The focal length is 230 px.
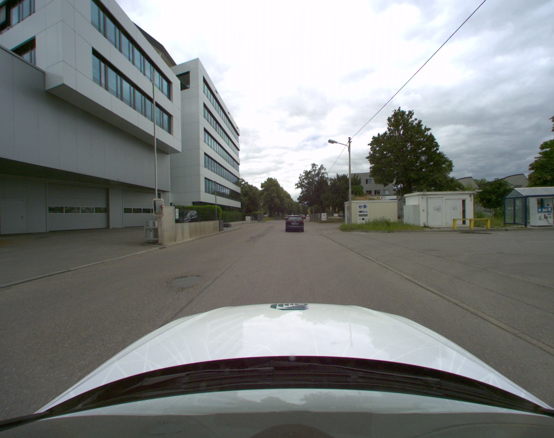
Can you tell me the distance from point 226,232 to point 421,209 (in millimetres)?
17956

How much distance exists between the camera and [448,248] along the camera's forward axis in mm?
9175

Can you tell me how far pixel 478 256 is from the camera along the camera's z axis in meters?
7.43

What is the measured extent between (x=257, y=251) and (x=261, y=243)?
3.05m

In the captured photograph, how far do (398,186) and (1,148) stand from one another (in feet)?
113

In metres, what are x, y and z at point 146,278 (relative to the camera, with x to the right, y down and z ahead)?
(-3.24, 1.46, 5.90)

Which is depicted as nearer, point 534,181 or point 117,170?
point 117,170

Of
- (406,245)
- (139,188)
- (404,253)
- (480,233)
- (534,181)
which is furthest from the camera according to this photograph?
(534,181)

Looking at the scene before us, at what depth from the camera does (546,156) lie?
93.5 ft

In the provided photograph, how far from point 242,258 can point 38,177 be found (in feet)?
59.1

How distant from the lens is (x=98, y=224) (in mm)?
20473

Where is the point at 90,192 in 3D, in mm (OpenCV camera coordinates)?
(-15520, -2220, 19892)

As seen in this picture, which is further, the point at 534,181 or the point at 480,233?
the point at 534,181

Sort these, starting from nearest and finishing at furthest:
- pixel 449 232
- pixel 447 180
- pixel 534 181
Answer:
1. pixel 449 232
2. pixel 447 180
3. pixel 534 181

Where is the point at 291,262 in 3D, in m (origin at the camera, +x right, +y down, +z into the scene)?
(0.49, 1.40, 7.56)

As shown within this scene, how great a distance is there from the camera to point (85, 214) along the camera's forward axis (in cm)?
1952

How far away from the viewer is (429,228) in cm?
1794

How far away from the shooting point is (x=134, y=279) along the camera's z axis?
5866mm

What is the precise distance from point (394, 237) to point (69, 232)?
867 inches

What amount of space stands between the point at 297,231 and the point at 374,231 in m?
7.84

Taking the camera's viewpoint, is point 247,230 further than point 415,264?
Yes

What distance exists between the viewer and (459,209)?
1952 centimetres

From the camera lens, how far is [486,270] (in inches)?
220
